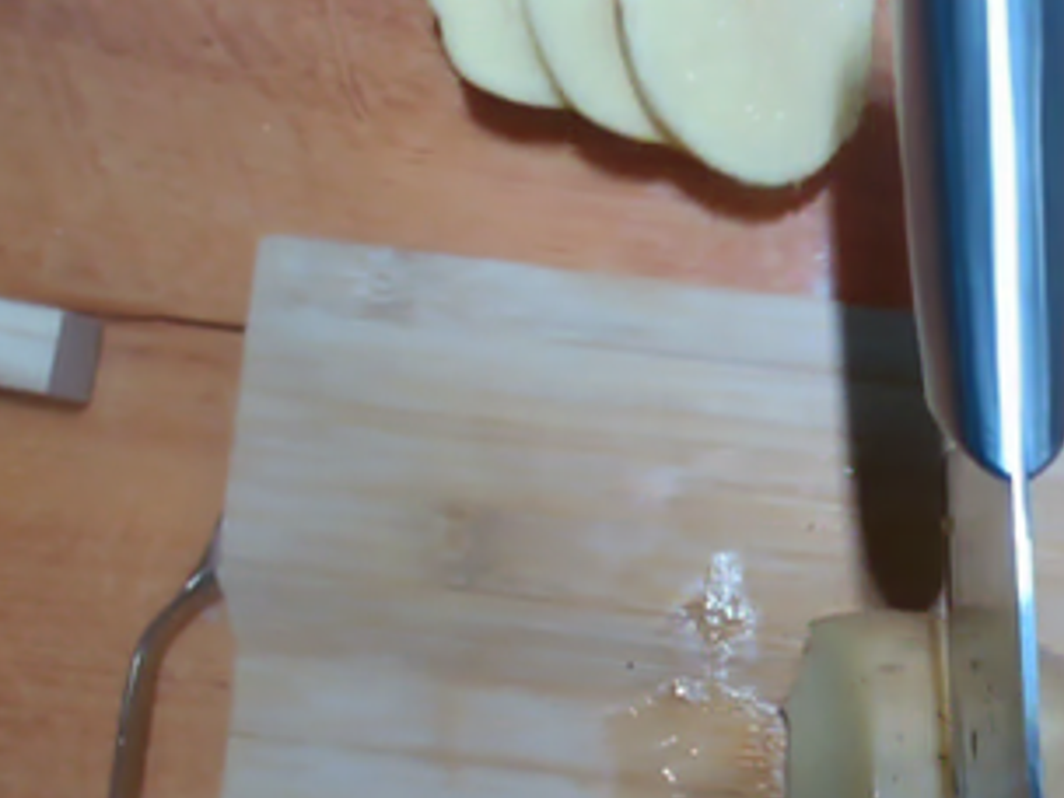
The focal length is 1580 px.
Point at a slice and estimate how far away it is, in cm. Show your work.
Position in the image: (743, 43)
Edge pixels: (638, 80), (866, 80)
Span in pixels = 866 − 638 = 228 px
Actual span ≈ 5.2 cm
Distance from the camera = focal length × actual span ÷ span in pixels = 1580 × 5.2 ÷ 228 = 36.0 cm
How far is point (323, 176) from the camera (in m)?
0.371
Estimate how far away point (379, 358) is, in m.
0.352
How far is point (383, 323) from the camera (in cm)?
35.2
